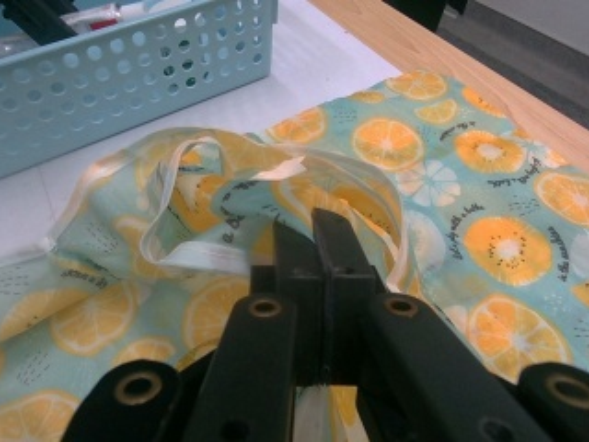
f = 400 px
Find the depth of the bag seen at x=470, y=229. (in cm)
24.4

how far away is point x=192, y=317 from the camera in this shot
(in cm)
21.0

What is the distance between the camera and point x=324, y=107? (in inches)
12.0

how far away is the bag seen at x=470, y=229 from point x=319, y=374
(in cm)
19.0

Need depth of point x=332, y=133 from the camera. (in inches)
11.4

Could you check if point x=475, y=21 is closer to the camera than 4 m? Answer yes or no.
Yes

